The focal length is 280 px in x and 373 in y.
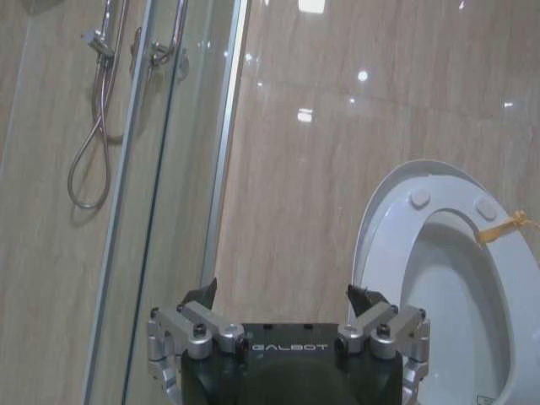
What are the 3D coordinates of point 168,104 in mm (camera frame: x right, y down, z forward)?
(-214, -159, 578)

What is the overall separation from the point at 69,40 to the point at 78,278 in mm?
692

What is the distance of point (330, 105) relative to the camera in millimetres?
947

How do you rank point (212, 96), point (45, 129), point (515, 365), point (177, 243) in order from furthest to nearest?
point (45, 129) > point (212, 96) > point (177, 243) > point (515, 365)

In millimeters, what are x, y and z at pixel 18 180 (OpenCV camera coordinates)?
(-931, -69, 1023)

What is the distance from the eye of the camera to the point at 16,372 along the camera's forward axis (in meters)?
0.935

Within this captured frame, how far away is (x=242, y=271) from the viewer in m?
0.882

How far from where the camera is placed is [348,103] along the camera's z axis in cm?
94.3

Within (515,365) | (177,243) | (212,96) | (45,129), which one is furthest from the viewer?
(45,129)

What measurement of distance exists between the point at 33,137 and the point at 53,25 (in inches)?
13.50

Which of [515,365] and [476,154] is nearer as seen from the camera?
[515,365]

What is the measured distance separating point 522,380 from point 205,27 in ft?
3.062

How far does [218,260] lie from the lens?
88.8 centimetres

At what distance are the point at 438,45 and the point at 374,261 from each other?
0.728m

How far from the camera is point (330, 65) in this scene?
962mm

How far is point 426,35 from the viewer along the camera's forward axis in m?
0.942

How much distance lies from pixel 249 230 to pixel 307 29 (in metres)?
0.577

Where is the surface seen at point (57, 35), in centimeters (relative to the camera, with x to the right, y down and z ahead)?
(-83.0, -49.9, 107.7)

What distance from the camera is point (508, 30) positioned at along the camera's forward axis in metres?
0.916

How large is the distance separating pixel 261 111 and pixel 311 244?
0.385m

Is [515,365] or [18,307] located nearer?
[515,365]

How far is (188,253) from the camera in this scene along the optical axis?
2.529 feet
